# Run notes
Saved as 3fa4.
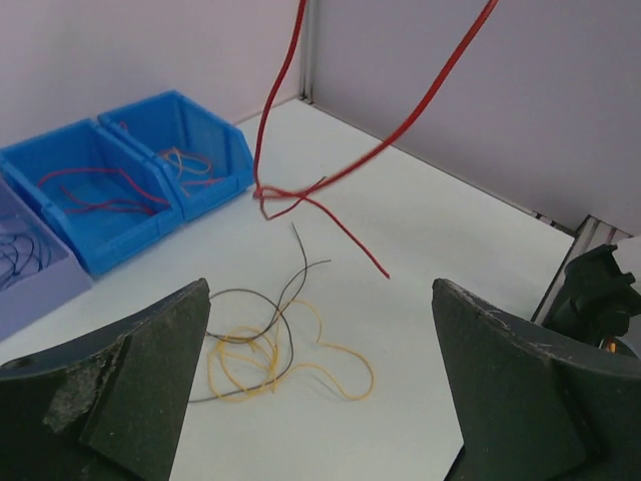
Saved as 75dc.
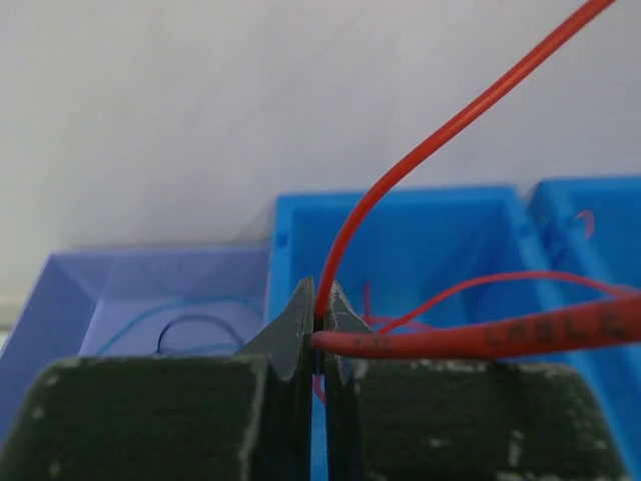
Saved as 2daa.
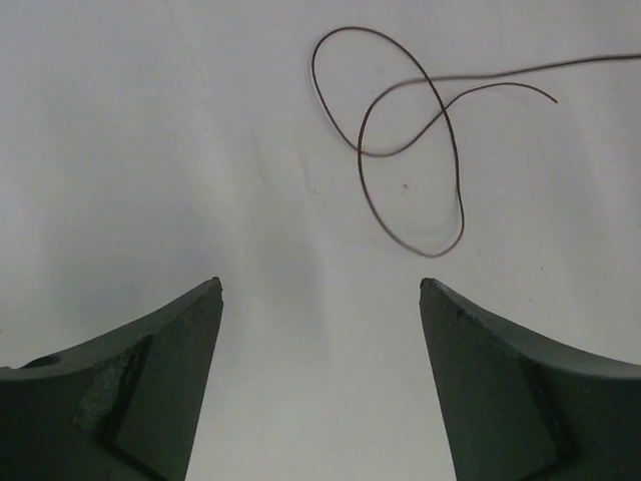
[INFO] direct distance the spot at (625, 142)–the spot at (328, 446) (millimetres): 391
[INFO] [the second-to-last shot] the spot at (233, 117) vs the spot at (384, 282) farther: spot at (384, 282)
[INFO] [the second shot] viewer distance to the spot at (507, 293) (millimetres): 240
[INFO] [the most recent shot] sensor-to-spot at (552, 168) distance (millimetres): 338
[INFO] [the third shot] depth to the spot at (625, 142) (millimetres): 377
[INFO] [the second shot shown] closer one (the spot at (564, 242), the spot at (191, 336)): spot at (564, 242)
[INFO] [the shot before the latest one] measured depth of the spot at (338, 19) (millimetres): 167
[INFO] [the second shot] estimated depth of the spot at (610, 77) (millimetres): 193
